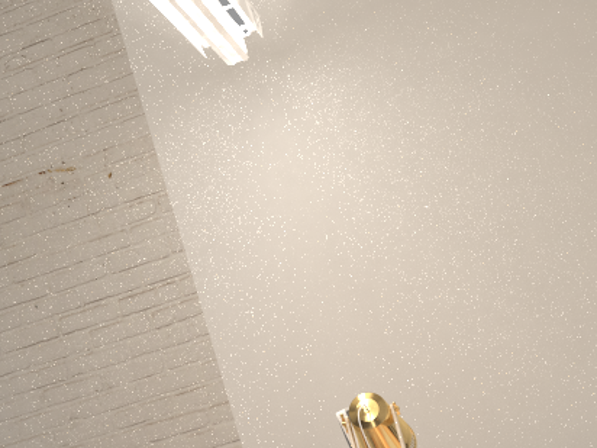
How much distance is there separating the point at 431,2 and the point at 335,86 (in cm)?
43

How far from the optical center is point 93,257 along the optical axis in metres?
4.55

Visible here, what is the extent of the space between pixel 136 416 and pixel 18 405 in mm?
448

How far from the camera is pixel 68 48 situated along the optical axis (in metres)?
4.65

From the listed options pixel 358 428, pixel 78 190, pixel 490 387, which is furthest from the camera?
pixel 78 190

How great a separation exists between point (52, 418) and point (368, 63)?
1.67m

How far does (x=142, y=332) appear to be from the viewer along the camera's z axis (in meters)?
4.50

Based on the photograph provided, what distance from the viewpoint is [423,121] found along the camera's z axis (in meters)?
4.43

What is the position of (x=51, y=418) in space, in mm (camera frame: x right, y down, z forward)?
(-882, 695, 4519)

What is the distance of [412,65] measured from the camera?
445 centimetres

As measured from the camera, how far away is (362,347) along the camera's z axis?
4377 mm

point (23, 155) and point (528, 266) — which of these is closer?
point (528, 266)

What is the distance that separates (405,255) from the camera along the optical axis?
4390 mm

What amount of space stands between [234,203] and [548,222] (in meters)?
1.05

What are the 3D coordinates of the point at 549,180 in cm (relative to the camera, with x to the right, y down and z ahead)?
(82, -14, 434)

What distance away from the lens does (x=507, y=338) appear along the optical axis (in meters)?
4.31

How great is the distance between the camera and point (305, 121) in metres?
4.49

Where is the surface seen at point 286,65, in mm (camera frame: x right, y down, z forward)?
(-46, -550, 4517)

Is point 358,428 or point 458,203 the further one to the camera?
point 458,203

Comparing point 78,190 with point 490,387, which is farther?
point 78,190

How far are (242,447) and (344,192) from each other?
94cm

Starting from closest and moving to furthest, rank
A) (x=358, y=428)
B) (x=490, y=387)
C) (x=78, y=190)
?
1. (x=358, y=428)
2. (x=490, y=387)
3. (x=78, y=190)

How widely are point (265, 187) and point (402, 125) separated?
0.51 metres
